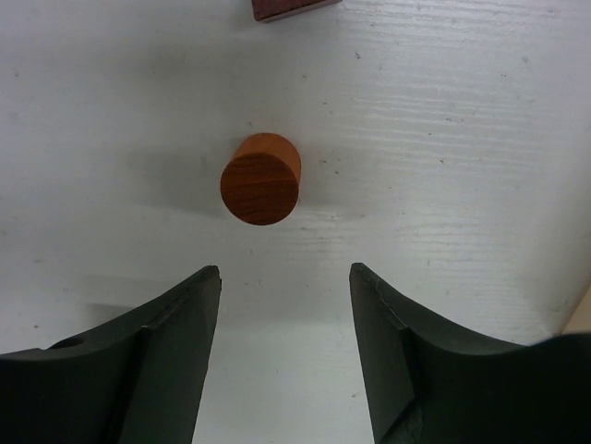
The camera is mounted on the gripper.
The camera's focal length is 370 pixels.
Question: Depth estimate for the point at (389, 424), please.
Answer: ~86 millimeters.

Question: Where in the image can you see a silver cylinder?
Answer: No silver cylinder in this image.

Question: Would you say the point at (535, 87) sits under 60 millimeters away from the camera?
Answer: No.

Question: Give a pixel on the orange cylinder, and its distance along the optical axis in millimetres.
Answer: (261, 179), 131 millimeters

